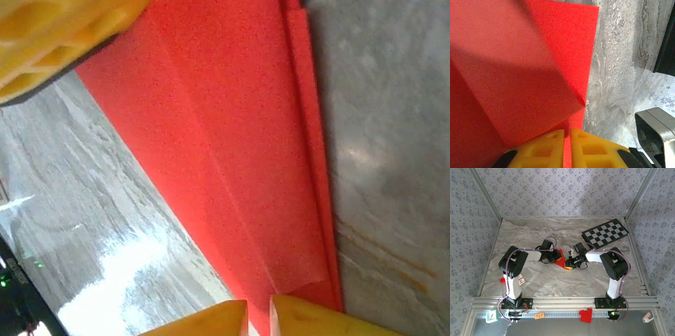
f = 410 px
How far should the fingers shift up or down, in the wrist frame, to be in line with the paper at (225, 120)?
Around 1.7 inches up, I think.

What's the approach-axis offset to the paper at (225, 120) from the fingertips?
It's 0.4 inches.

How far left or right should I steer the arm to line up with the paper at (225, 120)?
I'd say 0.3 inches left.

